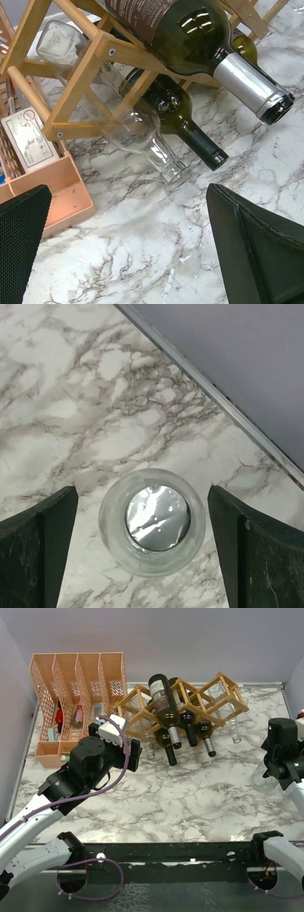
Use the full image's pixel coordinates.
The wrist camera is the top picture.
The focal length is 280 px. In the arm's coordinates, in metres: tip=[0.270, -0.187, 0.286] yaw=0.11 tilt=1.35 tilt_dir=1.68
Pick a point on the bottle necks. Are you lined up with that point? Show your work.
Bottle necks: pixel (203, 146)
Spot straight below the gripper: (133, 255)
Error right in the image ~ 0.093 m
Error up in the image ~ 0.128 m
Image right, in the arm's axes = (cos(yaw), sin(yaw)) = (cos(0.11), sin(0.11)) = (0.994, 0.110)
Image up, in the arm's axes = (-sin(yaw), cos(yaw)) = (-0.110, 0.994)
Move = error right * image right + error up * image up = 0.093 * (0.994, 0.110) + 0.128 * (-0.110, 0.994) = (0.078, 0.137) m
Target = tip + move = (0.270, -0.187) + (0.078, 0.137) = (0.348, -0.050) m
Distance to move = sqrt(0.078**2 + 0.137**2) = 0.158 m
Lined up (within 0.02 m)? 0.158 >= 0.02, so no
